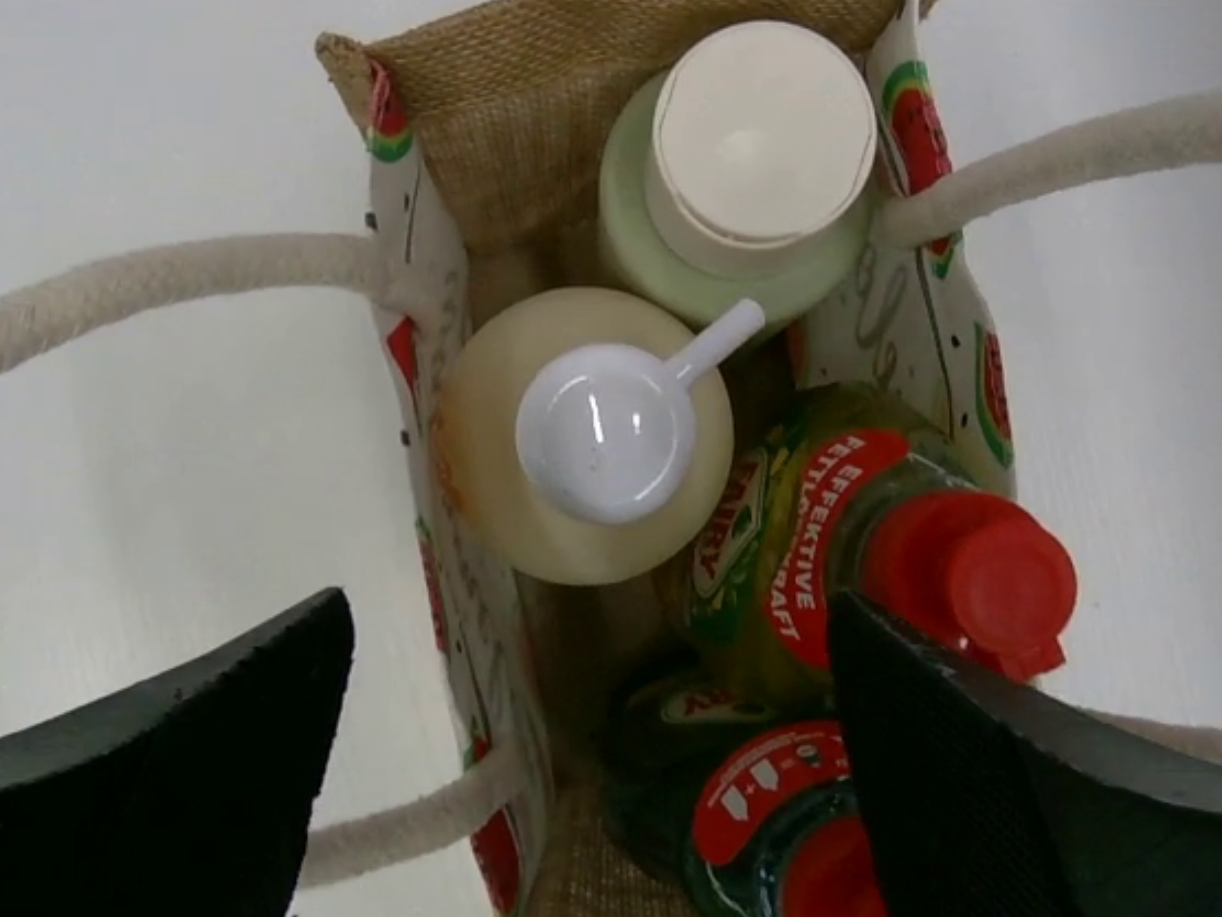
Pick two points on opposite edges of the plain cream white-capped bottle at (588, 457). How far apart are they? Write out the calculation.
Real span ≈ 7.4 cm
Endpoints: (577, 582), (604, 289)
Span in pixels = sqrt((604 - 577)^2 + (582 - 289)^2) = 294 px
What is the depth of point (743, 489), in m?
0.235
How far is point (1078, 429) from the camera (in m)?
0.336
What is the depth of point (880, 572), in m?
0.142
